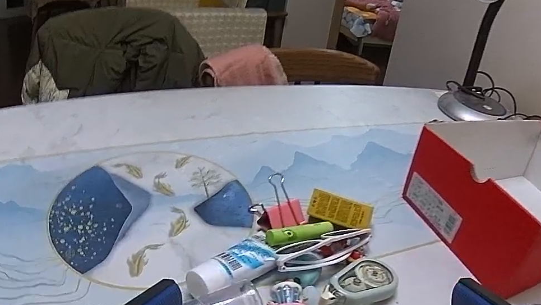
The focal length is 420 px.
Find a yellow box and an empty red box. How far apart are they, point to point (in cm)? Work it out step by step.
Yellow box: at (340, 206), depth ≈ 47.9 cm
Empty red box: at (517, 212), depth ≈ 39.8 cm
Offset in the image plane ≈ 17.9 cm
Depth offset = 47.9 - 39.8 = 8.1 cm
Straight-line distance = √(offset in the image plane² + depth offset²) = √(17.9² + 8.1²) = 19.6 cm
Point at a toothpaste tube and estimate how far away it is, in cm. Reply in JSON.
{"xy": [233, 263], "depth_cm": 38.3}
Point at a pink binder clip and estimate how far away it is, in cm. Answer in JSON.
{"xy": [281, 209], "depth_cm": 46.7}
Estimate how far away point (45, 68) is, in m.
1.051
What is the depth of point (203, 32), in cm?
200.5
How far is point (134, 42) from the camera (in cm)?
118.6
